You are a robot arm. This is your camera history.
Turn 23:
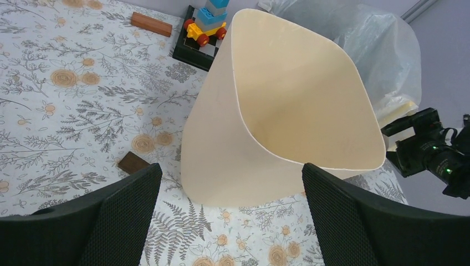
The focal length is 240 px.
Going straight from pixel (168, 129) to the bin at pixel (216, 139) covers 22.9 centimetres.
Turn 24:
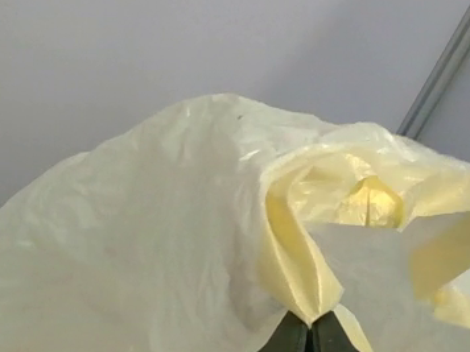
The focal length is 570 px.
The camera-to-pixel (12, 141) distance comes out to 68.1 centimetres.
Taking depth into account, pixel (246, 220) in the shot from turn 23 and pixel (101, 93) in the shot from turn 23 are 36.1 centimetres apart.
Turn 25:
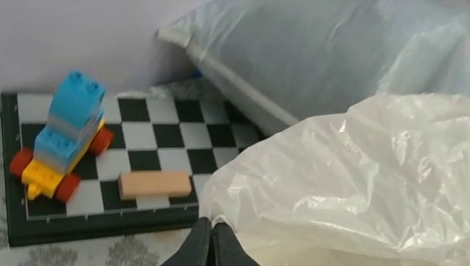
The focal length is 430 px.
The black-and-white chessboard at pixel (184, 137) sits 51.8 centimetres from the camera.
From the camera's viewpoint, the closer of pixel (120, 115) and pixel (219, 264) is pixel (219, 264).
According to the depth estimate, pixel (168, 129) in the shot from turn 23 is 46.4 centimetres from the camera.
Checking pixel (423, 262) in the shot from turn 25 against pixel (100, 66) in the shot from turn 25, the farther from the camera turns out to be pixel (100, 66) in the shot from turn 25.
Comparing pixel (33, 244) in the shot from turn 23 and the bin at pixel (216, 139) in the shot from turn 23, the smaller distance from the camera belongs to pixel (33, 244) in the shot from turn 23.
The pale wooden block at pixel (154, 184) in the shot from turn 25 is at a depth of 45.1 centimetres.
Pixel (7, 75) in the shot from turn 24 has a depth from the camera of 62.7 centimetres.
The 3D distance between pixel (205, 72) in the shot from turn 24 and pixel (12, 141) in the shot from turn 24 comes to 23.3 centimetres.
